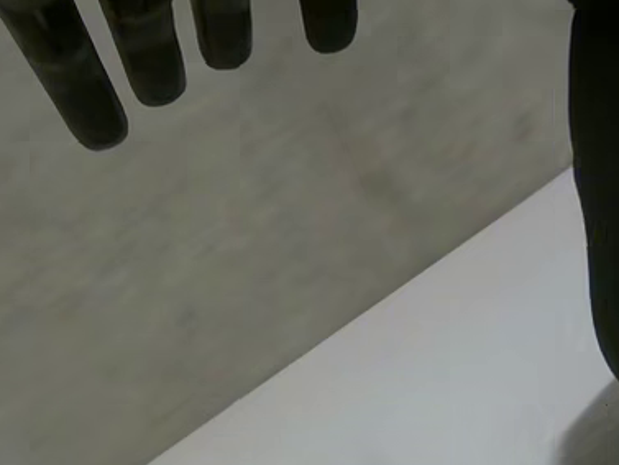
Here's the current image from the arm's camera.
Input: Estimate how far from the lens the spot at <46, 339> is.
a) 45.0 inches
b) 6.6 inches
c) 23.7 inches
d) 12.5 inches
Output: c
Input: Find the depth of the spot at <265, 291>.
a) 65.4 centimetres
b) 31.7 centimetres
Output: a
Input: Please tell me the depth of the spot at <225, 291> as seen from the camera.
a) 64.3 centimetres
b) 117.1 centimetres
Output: a
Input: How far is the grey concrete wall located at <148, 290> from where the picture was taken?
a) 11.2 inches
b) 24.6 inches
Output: b
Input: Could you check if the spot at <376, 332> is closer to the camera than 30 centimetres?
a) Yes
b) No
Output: b
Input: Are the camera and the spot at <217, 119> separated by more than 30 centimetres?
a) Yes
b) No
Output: a
